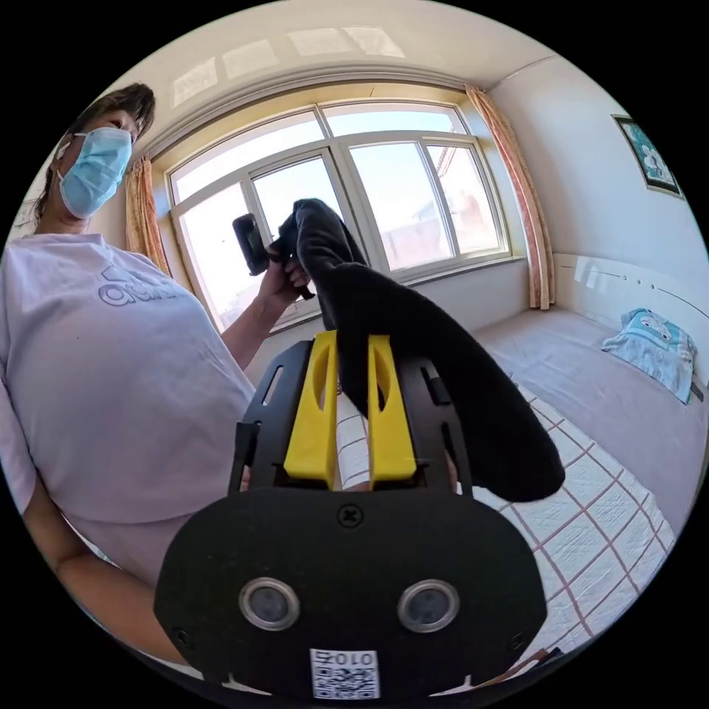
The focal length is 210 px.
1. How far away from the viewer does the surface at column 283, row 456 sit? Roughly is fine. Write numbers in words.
Six centimetres
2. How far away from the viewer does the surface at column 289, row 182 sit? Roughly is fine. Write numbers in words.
One hundred twenty-six centimetres
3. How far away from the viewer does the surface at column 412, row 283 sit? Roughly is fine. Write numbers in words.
One hundred forty-eight centimetres
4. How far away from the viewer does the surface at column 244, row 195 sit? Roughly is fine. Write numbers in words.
One hundred twenty-one centimetres
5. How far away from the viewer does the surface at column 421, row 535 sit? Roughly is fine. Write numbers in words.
Four centimetres
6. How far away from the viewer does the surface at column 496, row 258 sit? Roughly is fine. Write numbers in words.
One hundred fifty-nine centimetres
